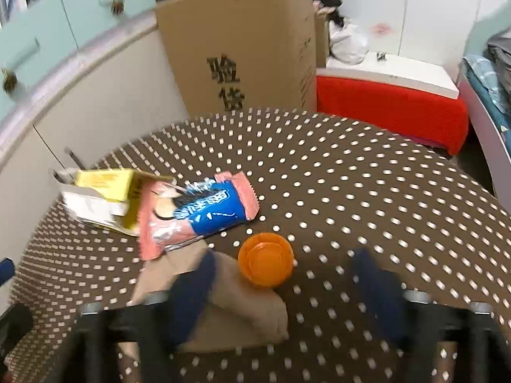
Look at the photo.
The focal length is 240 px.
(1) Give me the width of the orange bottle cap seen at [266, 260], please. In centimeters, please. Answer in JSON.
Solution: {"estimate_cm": 3.1}
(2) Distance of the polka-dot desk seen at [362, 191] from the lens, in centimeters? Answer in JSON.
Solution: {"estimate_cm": 15.3}
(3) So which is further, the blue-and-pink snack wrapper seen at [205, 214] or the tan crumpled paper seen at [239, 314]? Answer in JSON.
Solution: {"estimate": "blue-and-pink snack wrapper"}
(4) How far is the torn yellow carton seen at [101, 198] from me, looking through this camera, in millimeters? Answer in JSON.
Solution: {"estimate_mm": 121}
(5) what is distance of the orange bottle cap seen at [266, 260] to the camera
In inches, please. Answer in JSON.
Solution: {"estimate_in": 4.7}
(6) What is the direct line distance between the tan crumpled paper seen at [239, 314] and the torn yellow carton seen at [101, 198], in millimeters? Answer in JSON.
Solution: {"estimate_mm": 116}
